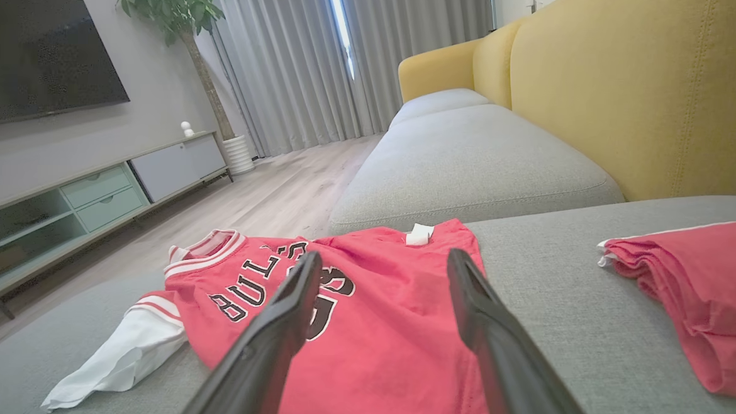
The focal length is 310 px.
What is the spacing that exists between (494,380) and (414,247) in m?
0.274

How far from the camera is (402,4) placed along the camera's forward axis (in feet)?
10.569

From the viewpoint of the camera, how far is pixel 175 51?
10.343 feet

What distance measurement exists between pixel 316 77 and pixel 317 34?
16.22 inches

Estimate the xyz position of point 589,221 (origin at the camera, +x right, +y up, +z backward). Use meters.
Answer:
(0.251, -0.016, -0.337)

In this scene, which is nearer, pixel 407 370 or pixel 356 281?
pixel 407 370

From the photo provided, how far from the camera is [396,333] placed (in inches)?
8.57

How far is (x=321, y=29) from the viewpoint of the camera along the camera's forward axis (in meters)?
3.449

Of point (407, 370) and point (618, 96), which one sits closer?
point (407, 370)

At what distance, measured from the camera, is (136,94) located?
8.672 ft

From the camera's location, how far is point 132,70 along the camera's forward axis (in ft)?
8.685

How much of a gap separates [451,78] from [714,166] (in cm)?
236.2

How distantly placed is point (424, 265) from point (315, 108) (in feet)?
12.278

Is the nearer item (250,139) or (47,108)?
(47,108)

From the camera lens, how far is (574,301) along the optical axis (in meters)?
0.222

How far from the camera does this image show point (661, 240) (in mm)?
199

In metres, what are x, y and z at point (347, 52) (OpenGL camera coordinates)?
(-0.215, 1.654, -3.486)

